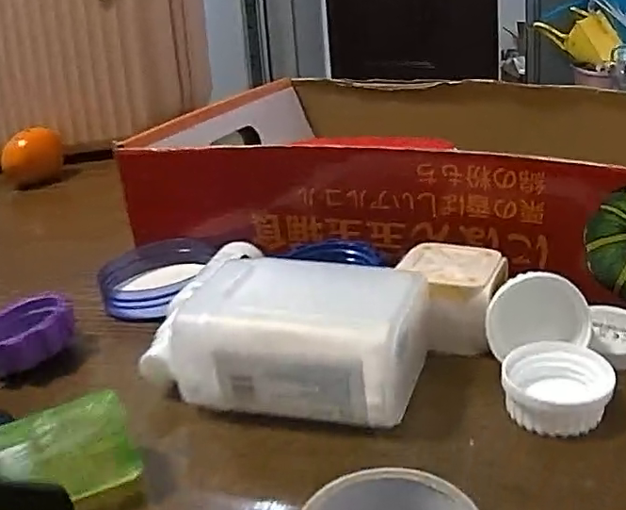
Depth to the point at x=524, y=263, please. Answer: Approximately 31.6 cm
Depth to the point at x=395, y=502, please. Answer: Approximately 14.0 cm
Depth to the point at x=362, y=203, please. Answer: Approximately 33.7 cm
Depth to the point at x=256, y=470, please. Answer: Approximately 22.6 cm
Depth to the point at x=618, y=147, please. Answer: Approximately 47.9 cm
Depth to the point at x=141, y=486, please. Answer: Approximately 22.4 cm
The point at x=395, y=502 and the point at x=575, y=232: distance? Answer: Approximately 19.8 cm
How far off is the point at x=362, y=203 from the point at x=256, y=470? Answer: Approximately 15.4 cm
